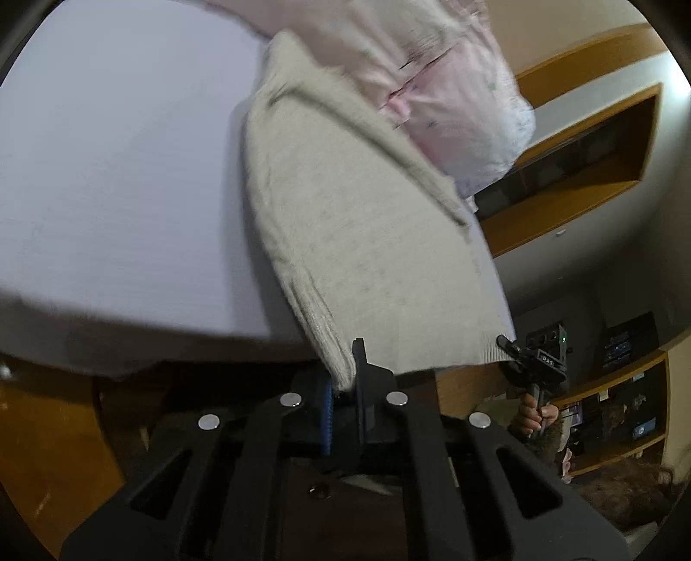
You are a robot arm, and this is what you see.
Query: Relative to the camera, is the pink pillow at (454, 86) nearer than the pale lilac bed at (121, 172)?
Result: No.
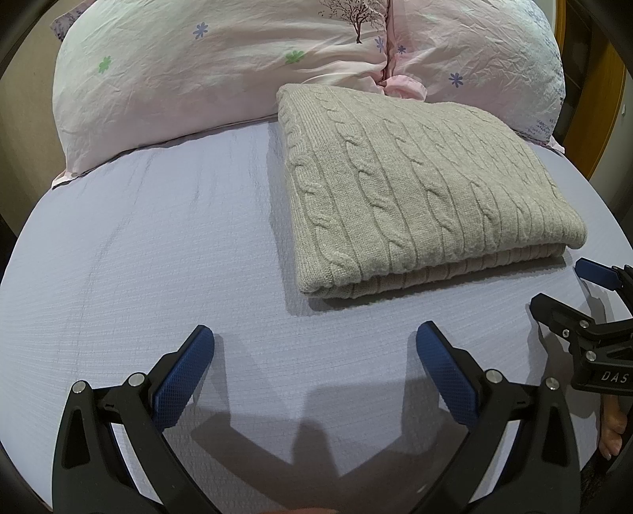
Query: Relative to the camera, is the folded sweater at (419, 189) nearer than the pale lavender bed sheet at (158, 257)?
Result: Yes.
